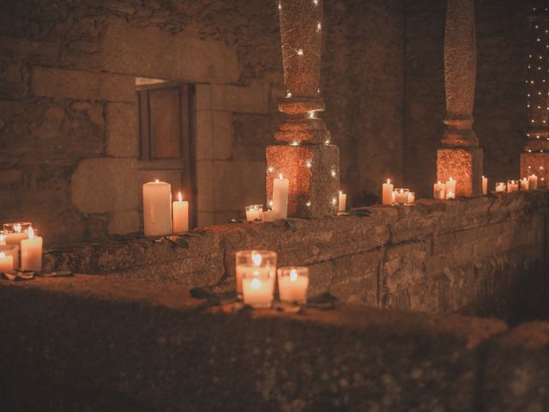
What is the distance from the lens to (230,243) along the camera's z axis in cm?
326

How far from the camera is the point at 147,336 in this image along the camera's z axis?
1.81 m

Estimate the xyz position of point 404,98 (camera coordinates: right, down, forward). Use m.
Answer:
(1.80, -1.49, 8.82)

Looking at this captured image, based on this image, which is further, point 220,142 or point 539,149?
point 539,149

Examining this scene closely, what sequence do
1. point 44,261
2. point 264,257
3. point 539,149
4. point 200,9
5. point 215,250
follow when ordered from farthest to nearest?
1. point 539,149
2. point 200,9
3. point 215,250
4. point 44,261
5. point 264,257

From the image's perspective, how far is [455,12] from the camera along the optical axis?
5.71 m

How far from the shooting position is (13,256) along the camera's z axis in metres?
2.48

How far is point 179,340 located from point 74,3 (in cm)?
371

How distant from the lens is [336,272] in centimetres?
399

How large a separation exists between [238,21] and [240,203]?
1735 mm

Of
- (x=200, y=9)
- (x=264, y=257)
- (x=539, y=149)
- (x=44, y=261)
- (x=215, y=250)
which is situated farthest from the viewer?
(x=539, y=149)

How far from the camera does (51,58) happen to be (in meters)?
4.62

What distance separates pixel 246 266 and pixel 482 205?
13.4ft

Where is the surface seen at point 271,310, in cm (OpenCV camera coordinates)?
(-1, 29, 175)

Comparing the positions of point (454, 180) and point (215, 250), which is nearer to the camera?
point (215, 250)

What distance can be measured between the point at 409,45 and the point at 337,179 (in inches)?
205

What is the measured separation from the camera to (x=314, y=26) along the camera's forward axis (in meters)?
4.00

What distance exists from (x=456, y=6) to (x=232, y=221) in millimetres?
3318

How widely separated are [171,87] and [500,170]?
451 cm

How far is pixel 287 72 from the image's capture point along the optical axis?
4.09 meters

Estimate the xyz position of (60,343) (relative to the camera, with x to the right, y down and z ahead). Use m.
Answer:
(-0.66, 0.42, 1.96)

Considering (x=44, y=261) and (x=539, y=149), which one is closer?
(x=44, y=261)

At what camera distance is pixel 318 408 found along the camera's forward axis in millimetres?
1607
